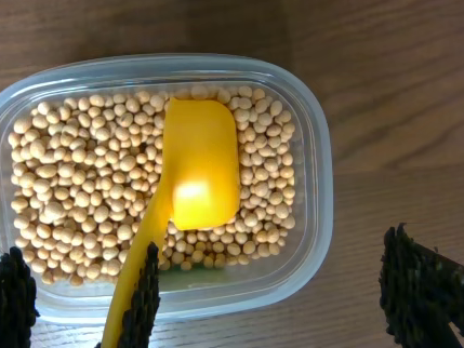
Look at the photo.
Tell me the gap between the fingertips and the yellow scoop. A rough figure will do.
The gap between the jaw tips and the yellow scoop is about 0.06 m.
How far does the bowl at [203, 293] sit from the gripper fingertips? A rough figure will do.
From the end effector fingertips to the bowl it is 0.08 m.
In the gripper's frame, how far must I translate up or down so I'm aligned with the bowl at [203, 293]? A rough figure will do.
The up/down move of the end effector in its own frame that lines it up with the bowl at [203, 293] is 0.06 m down.
